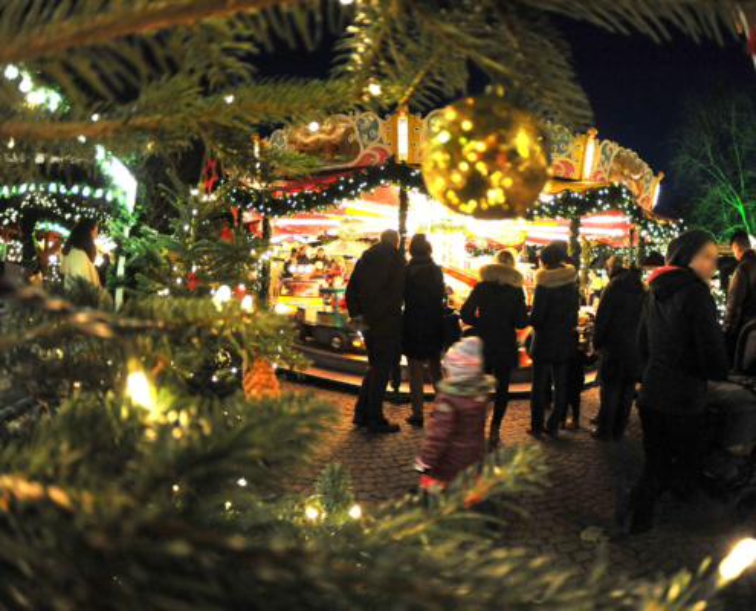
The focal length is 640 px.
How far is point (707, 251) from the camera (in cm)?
320.2
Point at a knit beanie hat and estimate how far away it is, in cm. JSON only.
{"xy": [688, 248], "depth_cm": 322.3}
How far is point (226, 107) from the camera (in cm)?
135.4
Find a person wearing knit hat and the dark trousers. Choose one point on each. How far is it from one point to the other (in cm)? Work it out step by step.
Person wearing knit hat: at (675, 371), depth ~ 318.9 cm
Dark trousers: at (666, 459), depth ~ 330.4 cm
Offset in the image plane ~ 46.2 cm
Depth offset = 330.4 - 318.9 = 11.5 cm
Straight-line distance = sqrt(offset in the image plane**2 + depth offset**2) = sqrt(46.2**2 + 11.5**2) = 47.6 cm
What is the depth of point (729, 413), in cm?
340.5
